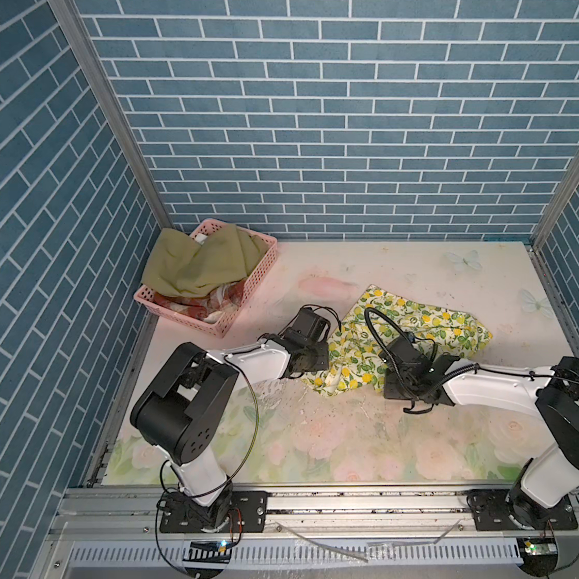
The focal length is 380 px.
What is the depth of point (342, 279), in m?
1.150
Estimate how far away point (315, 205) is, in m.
1.172
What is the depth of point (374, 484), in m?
0.805
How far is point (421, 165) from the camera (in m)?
1.063
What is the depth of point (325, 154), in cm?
103.2
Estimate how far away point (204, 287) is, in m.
0.996
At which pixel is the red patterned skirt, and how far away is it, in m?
(224, 298), 0.930 m
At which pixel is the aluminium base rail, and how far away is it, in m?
(308, 535), 0.729 m
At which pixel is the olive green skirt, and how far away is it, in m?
(175, 264), 1.082 m
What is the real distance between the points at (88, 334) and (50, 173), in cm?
34.8
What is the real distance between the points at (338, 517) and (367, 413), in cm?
21.5
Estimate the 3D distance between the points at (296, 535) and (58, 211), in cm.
78.7
